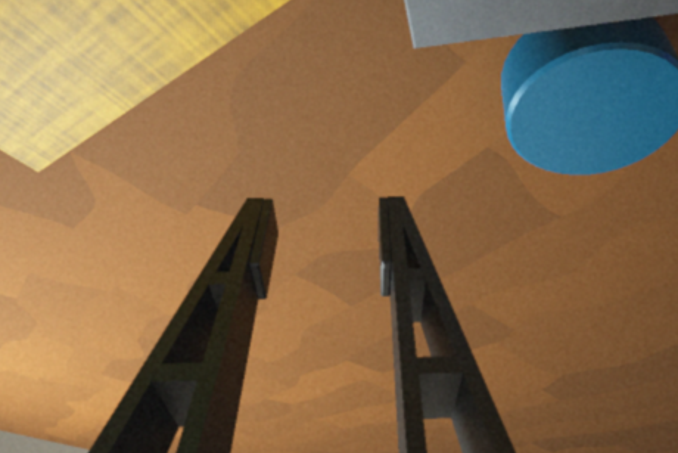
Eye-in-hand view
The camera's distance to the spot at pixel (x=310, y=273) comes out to 0.310m.
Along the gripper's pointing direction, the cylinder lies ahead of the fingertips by 0.037m.
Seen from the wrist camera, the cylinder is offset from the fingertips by 0.085m to the right.
